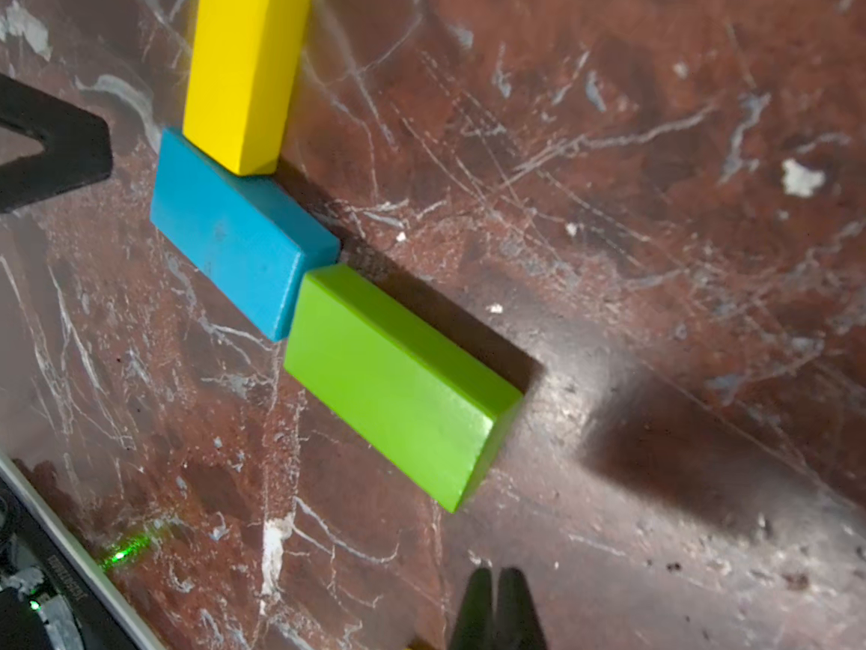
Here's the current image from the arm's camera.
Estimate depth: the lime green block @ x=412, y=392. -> About 11.8cm.
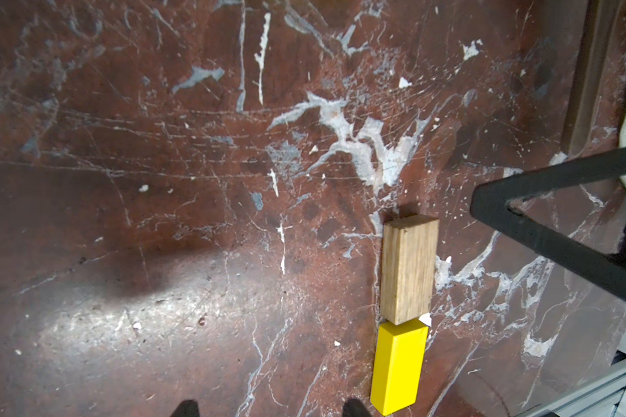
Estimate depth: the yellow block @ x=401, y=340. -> About 18.7cm.
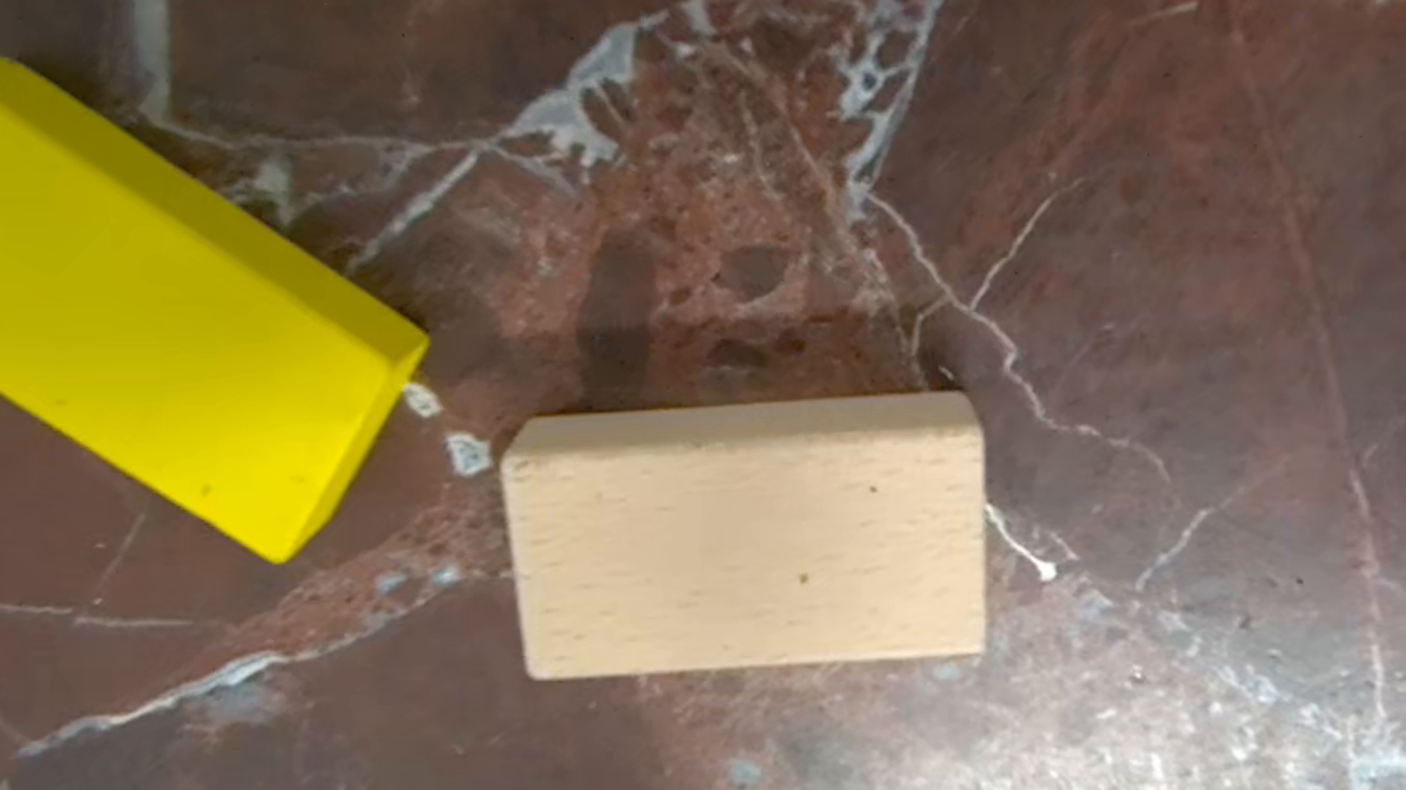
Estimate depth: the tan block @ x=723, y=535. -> About 14.0cm.
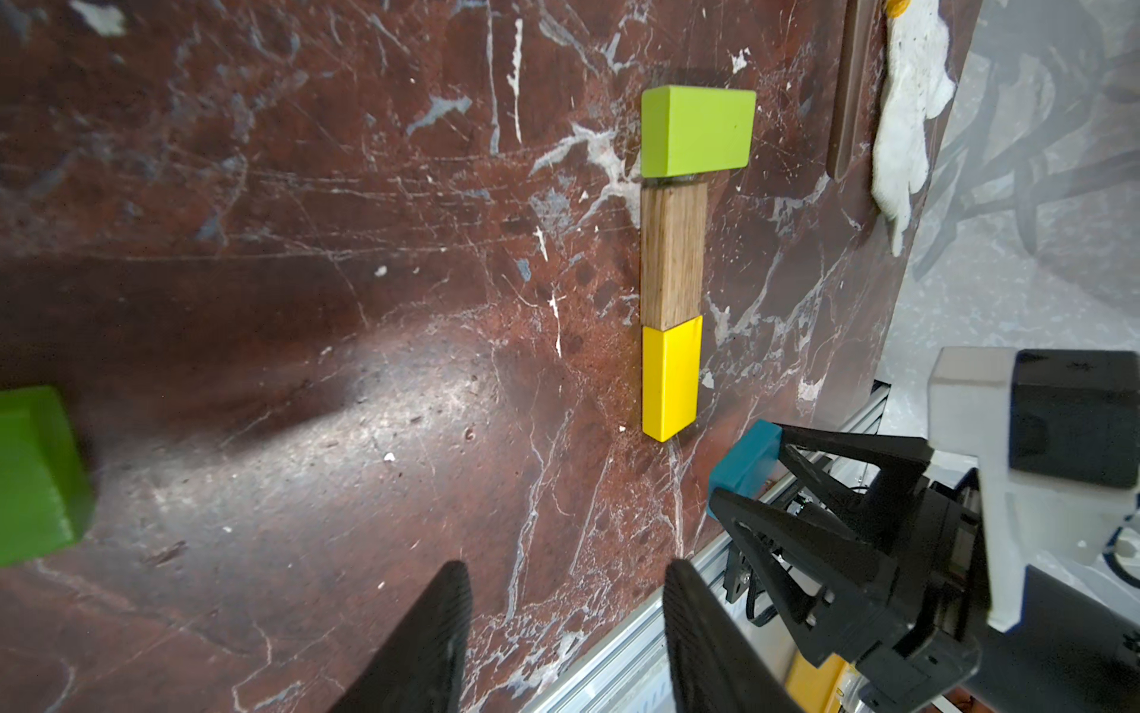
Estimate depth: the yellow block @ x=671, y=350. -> About 19.6cm.
